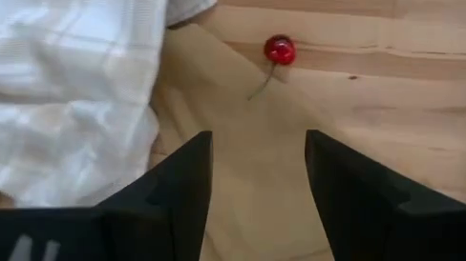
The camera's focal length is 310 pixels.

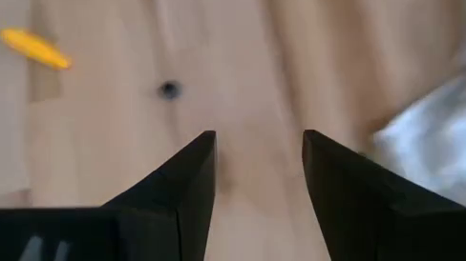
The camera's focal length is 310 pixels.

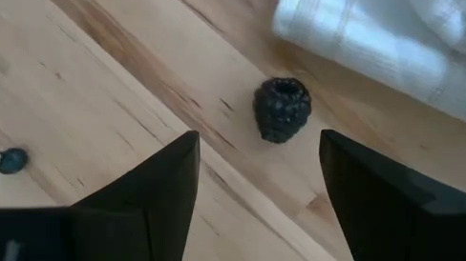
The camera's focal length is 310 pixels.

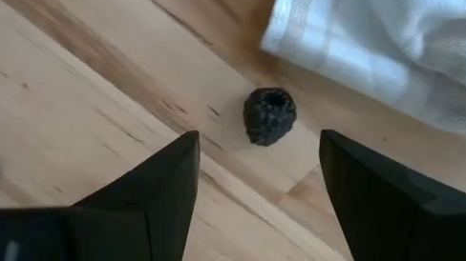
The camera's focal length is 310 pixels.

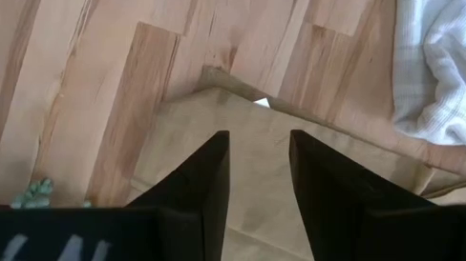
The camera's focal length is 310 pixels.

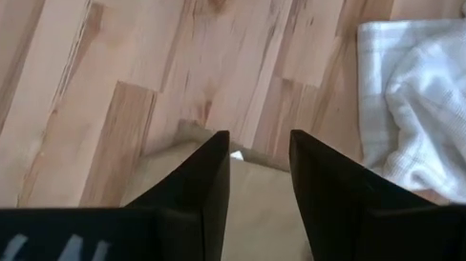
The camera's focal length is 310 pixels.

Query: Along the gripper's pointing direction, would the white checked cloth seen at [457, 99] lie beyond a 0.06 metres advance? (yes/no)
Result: Yes
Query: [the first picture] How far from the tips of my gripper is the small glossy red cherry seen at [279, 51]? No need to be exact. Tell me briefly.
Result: About 0.13 metres straight-line.
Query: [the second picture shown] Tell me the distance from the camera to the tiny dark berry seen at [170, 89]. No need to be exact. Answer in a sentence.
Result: That's 0.25 metres.
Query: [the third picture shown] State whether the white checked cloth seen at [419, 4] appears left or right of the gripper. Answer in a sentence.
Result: The answer is right.
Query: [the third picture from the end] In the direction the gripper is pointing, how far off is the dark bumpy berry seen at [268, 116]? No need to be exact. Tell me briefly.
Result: About 0.02 metres.
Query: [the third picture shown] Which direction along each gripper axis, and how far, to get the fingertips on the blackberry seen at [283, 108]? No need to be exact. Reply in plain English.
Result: 0.01 metres to the right, 0.01 metres up and 0.01 metres forward, gripper frame.
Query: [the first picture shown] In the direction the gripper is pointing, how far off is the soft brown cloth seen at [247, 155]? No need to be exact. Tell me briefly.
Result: 0.12 metres more.
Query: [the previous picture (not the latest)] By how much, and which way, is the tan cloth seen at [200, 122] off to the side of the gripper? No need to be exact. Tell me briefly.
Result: 0.04 metres to the left or so.
